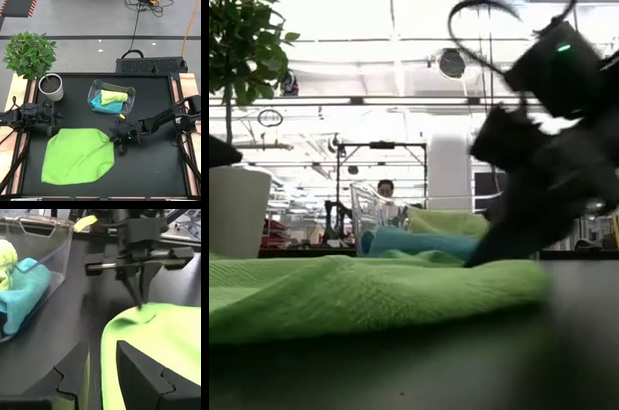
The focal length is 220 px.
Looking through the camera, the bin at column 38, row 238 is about 17.1 in away.
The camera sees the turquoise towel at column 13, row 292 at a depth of 11.4 in.
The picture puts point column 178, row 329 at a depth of 13.6 in.
